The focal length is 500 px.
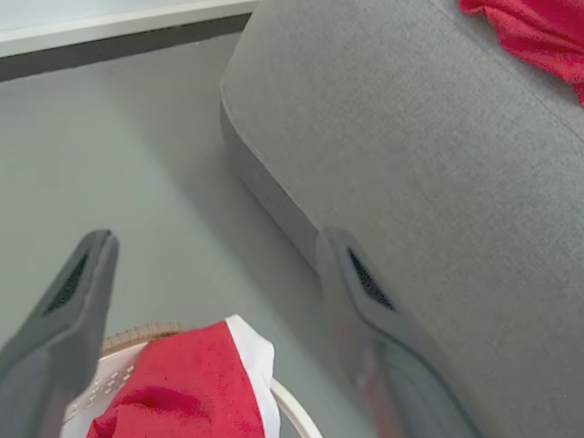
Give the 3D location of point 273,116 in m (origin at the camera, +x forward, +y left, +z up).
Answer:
(0.502, 0.020, 0.103)

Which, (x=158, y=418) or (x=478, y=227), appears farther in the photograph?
(x=478, y=227)

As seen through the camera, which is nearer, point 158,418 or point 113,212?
point 158,418

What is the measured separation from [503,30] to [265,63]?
0.206 meters

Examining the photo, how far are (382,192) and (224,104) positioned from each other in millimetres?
212

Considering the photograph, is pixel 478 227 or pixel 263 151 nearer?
pixel 478 227

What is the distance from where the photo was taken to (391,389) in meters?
0.079

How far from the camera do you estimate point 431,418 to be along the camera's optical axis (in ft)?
0.240

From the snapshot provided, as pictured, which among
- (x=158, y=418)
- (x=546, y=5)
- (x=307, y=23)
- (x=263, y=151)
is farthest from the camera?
(x=263, y=151)

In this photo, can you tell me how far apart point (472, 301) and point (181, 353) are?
249mm

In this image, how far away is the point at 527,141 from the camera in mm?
390

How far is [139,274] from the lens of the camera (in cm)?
51.9

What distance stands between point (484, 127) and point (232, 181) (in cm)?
33.7

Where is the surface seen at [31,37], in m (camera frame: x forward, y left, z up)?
(0.533, 0.303, 0.214)

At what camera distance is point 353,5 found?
423 millimetres

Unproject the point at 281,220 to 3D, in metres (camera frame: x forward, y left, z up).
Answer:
(0.577, 0.013, -0.001)

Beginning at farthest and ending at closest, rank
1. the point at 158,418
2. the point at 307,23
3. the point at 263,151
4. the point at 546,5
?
the point at 263,151, the point at 307,23, the point at 546,5, the point at 158,418

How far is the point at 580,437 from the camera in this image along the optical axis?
0.430m

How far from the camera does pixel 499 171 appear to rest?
1.307 ft

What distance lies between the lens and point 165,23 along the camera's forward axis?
68.6 cm

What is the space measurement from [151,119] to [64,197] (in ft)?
0.579

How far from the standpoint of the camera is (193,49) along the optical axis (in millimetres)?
756

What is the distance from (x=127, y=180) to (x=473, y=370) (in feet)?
1.342
